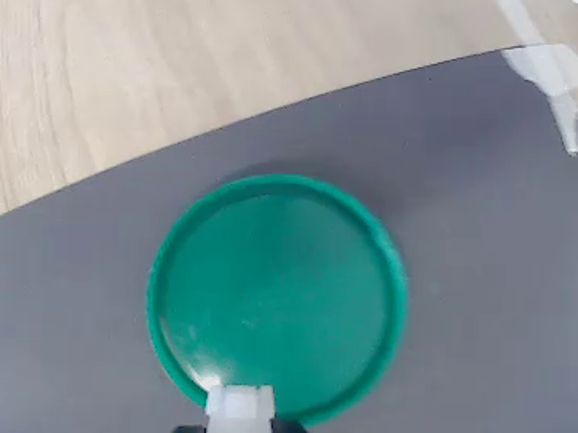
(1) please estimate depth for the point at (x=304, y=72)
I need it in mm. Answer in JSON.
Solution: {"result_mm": 165}
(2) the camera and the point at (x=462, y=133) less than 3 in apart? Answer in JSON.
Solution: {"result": false}
